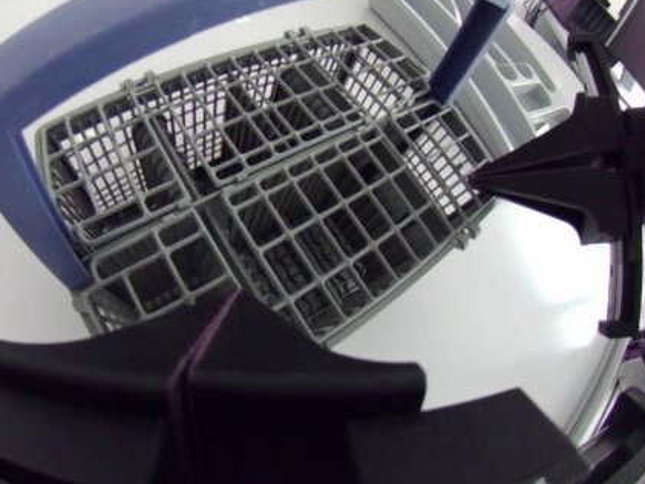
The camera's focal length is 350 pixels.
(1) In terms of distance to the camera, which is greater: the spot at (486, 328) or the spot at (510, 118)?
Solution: The spot at (510, 118)
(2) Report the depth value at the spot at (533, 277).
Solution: About 338 mm
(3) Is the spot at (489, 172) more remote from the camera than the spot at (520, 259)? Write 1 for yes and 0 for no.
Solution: 0
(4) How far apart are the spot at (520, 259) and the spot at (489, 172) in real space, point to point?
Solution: About 224 mm
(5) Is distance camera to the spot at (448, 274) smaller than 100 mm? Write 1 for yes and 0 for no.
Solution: 0
